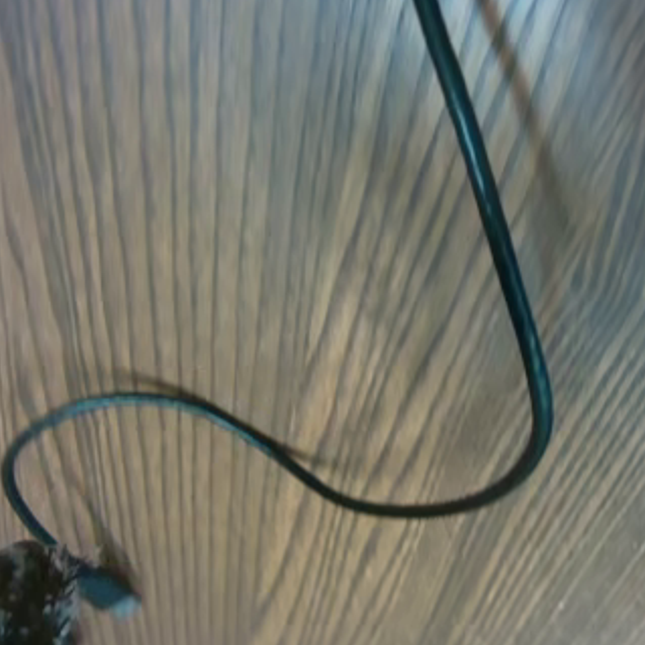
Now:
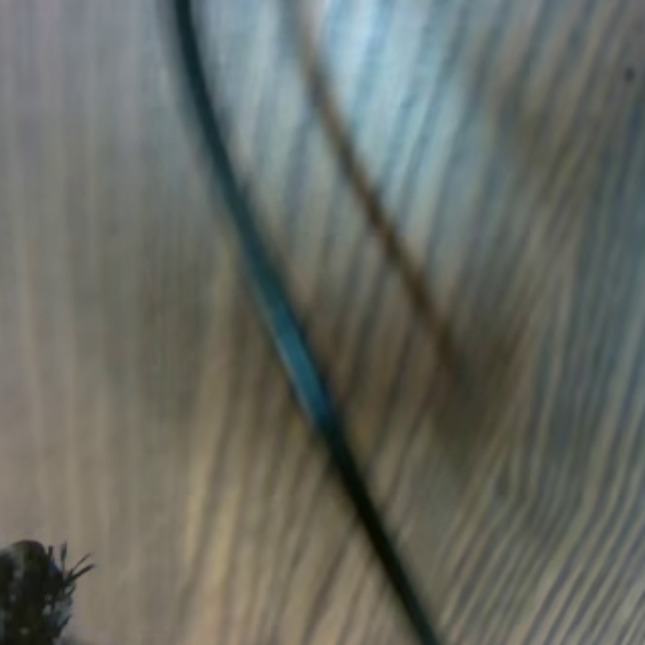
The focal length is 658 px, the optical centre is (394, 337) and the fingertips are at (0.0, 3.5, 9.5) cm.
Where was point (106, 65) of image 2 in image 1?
out of view
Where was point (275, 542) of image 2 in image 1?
[388, 321]
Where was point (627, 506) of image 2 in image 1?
out of view
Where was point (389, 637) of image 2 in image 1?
[471, 407]
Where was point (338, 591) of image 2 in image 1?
[435, 364]
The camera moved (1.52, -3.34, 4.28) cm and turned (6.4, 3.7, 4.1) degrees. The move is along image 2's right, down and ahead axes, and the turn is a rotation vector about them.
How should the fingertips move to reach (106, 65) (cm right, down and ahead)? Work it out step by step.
Match in image 1: out of view, so can't triangulate
Estimated depth: about 13.4 cm
Right of the camera = (x - centre x) * depth / focal length = (106 - 394) * 13.4 / 658 = -5.9 cm
Down from the camera = (y - centre y) * depth / focal length = (65 - 337) * 13.4 / 658 = -5.5 cm
From the fingertips = (right, down, depth) - fingertips = (-5.9, -5.5, 13.4) - (0.0, 3.5, 9.5) = (-5.9, -9.0, 3.9) cm
Between the fingers? no
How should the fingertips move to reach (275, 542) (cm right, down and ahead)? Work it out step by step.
Match in image 1: (388, 321)
Lens distortion: small
With the camera's turn undone = (388, 321) rotated by (-6.4, -3.7, -4.1) degrees = (347, 397)
Shift in y = 397 - 542 = -145 px
Pixels from centre = 397 - 337 = 60 px
Depth = (focal length * move down - pixels from centre * move ahead) / shift = (658 * (-3.34) - 60 * 4.28) / (-145) = (-2197.72 - 256.8) / (-145) = -2454.52 / (-145) = 16.9 cm
Right of the camera = (x - centre x) * depth / focal length = (275 - 394) * 16.9 / 658 = -3.1 cm
Down from the camera = (y - centre y) * depth / focal length = (542 - 337) * 16.9 / 658 = 5.3 cm
From the fingertips = (right, down, depth) - fingertips = (-3.1, 5.3, 16.9) - (0.0, 3.5, 9.5) = (-3.1, 1.8, 7.4) cm
Between the fingers? no
